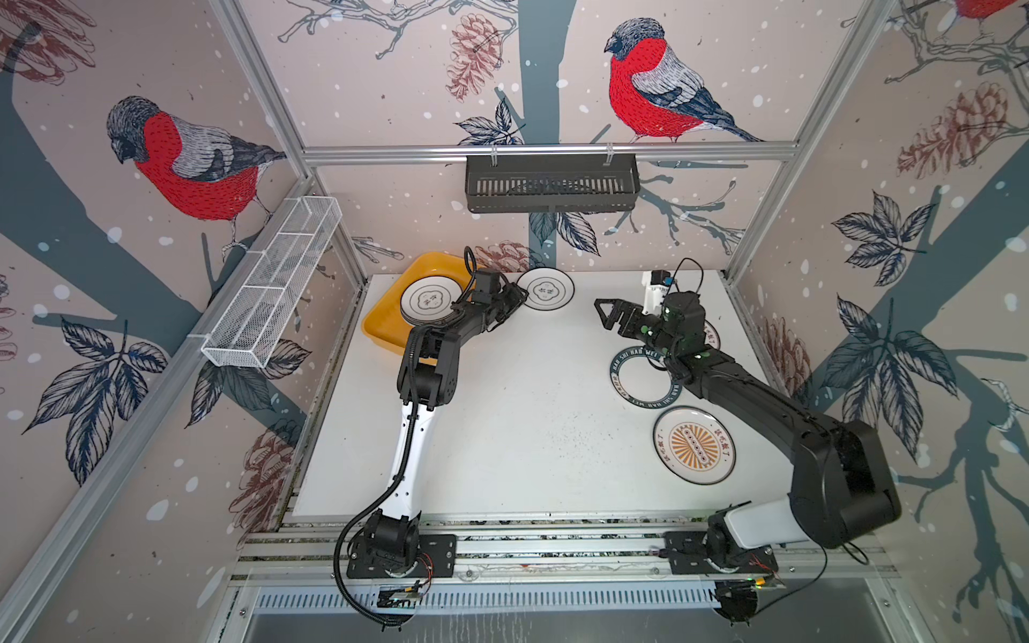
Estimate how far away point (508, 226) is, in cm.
114.2
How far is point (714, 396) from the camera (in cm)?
60.1
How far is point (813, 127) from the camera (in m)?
0.88
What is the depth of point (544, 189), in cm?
106.6
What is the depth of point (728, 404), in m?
0.58
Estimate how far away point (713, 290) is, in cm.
120.1
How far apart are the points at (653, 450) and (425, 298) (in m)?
0.72
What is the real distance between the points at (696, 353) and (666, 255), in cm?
63.4
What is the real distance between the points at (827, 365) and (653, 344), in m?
0.46
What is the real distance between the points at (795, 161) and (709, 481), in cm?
78.3
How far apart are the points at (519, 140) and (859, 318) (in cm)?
82.7
